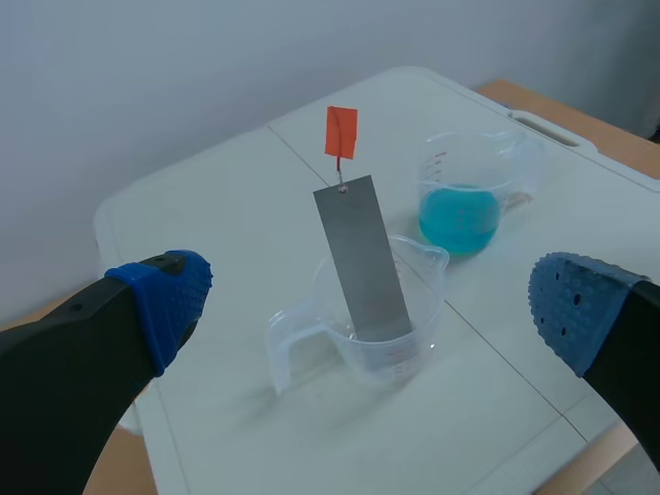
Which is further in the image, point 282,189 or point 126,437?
point 126,437

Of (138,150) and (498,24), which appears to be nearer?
(138,150)

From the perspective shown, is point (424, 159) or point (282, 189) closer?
point (424, 159)

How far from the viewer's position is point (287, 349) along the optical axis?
33.9 cm

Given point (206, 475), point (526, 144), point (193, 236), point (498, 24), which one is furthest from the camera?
point (498, 24)

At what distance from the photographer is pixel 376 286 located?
1.009 ft

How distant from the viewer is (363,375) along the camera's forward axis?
12.73 inches

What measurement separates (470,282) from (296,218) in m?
0.199

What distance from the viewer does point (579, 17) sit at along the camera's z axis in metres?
1.036

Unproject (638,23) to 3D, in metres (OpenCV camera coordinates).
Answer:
(0.917, -0.700, 1.208)

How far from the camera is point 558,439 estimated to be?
272 mm

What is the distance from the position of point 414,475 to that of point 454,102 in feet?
1.559

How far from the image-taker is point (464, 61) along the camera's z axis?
0.918 meters

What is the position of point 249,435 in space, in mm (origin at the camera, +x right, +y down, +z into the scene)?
(-63, 135, 304)

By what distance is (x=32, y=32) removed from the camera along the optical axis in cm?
50.8

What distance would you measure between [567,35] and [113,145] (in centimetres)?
112.9

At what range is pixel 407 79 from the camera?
62.0cm

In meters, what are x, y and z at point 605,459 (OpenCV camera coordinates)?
(0.184, 0.137, 0.270)

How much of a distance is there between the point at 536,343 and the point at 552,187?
19.3cm

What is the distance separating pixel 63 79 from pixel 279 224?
0.388m

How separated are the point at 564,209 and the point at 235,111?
0.546m

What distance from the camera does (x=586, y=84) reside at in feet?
4.085

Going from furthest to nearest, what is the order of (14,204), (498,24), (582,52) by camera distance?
1. (582,52)
2. (498,24)
3. (14,204)
